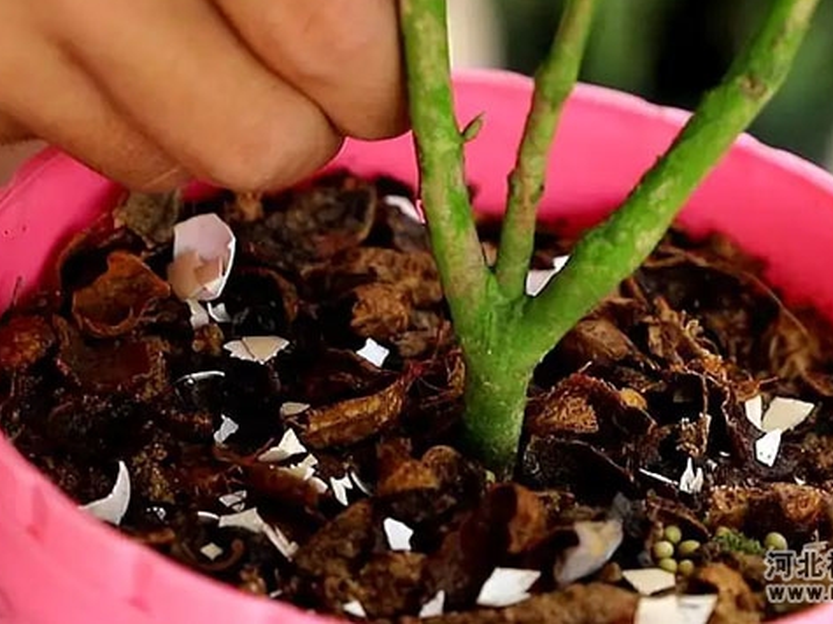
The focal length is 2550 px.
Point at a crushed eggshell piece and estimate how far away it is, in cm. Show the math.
Position in the image: (200, 258)
Endpoints: (193, 298), (211, 214)
Size in the image = sqrt((211 - 193)**2 + (298 - 214)**2) = 86 px
Real size ~ 1.5 cm
Depth = focal length * real size / size in the image = 2550 * 1.5 / 86 = 44.5 cm
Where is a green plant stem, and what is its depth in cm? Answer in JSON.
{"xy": [704, 125], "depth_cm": 35.7}
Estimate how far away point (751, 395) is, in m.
0.429
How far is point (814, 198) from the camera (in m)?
0.459
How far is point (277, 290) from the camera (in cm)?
44.2
